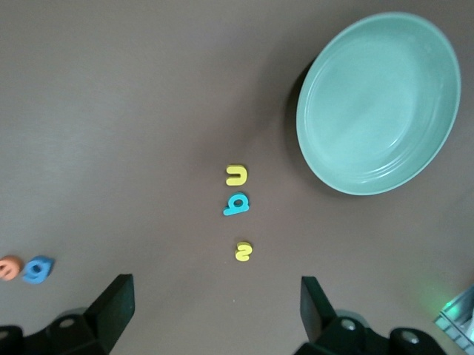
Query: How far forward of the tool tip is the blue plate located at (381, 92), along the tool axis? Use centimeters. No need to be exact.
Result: 19cm
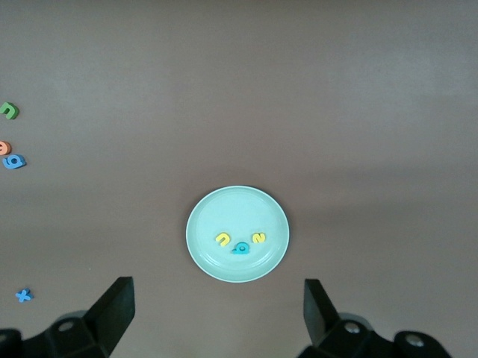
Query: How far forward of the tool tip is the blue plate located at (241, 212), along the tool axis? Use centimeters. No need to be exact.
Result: 40cm
